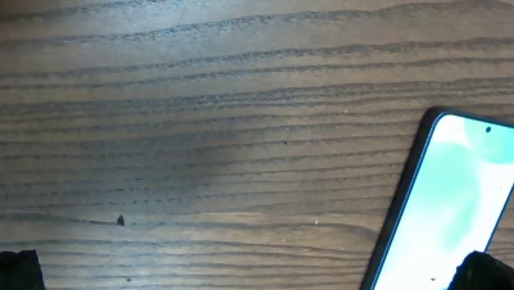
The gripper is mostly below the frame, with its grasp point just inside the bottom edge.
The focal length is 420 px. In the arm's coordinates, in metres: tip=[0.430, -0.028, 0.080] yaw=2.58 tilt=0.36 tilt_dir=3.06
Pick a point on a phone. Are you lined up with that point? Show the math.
Phone: pixel (472, 148)
Where the gripper would land: (161, 152)
Error right in the picture ≈ 0.161 m
Error up in the picture ≈ -0.011 m
Picture right, in the arm's axes = (cos(yaw), sin(yaw)) = (cos(2.58), sin(2.58)) = (-0.846, 0.533)
Picture up, in the arm's axes = (-sin(yaw), cos(yaw)) = (-0.533, -0.846)
Move = error right * picture right + error up * picture up = 0.161 * (-0.846, 0.533) + (-0.011) * (-0.533, -0.846) = (-0.130, 0.095) m
Goal = tip + move = (0.430, -0.028) + (-0.130, 0.095) = (0.300, 0.067) m
Length of the move = sqrt((-0.130)^2 + 0.095^2) = 0.161 m
Lined up (within 0.02 m)? 0.161 >= 0.02, so no
